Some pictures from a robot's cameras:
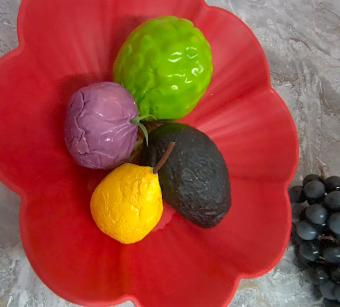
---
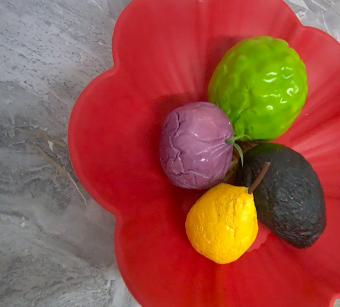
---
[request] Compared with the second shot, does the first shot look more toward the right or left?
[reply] right
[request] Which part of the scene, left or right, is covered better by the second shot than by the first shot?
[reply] left
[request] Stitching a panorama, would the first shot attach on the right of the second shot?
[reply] yes
